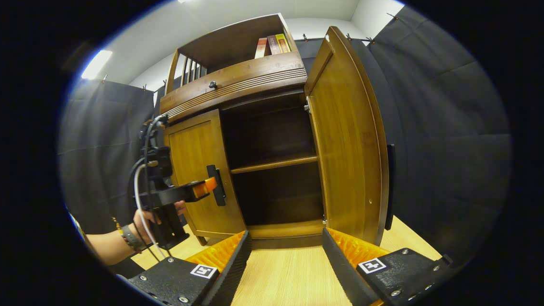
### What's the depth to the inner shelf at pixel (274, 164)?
~441 millimeters.

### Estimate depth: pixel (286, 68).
~403 millimeters.

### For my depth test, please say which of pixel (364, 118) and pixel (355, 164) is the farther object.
Pixel (355, 164).

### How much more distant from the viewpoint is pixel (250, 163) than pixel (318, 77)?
~311 millimeters.

